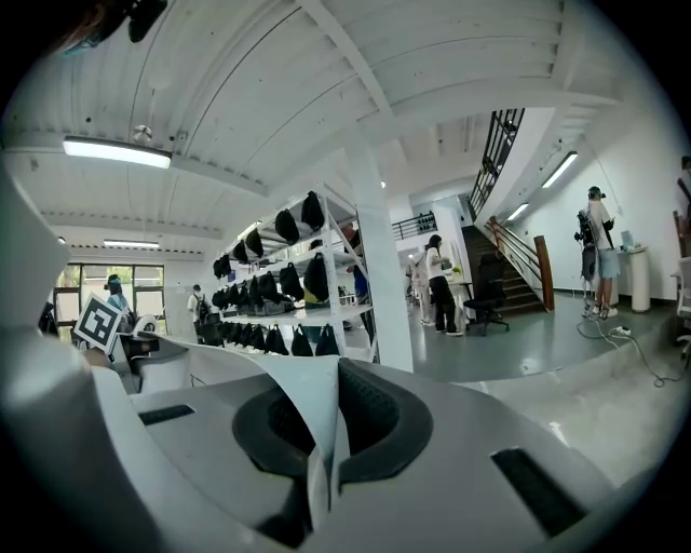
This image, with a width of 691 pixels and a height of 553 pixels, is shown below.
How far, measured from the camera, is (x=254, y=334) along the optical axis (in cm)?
124.4

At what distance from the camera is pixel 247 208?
7.918 ft

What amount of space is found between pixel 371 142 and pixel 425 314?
294.7 cm

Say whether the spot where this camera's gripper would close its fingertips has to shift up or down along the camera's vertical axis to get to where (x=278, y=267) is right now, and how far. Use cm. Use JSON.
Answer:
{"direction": "up", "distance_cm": 12.6}

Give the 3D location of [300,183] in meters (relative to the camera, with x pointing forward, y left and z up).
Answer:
(1.877, 0.549, 1.200)

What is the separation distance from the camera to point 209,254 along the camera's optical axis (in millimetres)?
3826

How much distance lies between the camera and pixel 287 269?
102.9cm

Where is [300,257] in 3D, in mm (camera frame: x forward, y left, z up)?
(1029, 278, 127)

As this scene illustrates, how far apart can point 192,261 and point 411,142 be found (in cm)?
785.5

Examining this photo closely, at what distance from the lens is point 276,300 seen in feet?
3.863

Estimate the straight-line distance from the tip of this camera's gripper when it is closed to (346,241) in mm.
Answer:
1066

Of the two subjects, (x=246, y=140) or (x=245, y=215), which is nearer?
(x=246, y=140)

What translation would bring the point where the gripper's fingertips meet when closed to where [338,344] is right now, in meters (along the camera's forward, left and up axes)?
(0.754, 0.023, -0.314)

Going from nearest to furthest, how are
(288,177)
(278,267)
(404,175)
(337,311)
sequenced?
(337,311), (278,267), (288,177), (404,175)

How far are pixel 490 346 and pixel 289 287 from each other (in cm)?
218.1

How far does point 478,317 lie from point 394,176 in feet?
19.506

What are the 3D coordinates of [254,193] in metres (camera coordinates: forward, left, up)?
(1.916, 1.214, 1.133)

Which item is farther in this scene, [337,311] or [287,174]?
[287,174]

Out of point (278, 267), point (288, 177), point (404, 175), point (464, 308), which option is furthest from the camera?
point (404, 175)

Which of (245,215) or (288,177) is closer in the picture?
(288,177)

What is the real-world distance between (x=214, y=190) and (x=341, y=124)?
1.971 m

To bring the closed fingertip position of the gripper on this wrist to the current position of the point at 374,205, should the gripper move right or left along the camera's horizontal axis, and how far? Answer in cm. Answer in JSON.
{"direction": "right", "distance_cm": 26.0}

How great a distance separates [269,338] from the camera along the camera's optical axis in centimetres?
109.4

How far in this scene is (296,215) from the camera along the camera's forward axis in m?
1.202

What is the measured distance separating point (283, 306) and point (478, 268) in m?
2.940

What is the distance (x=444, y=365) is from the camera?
54.40 inches

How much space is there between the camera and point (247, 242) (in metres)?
1.256
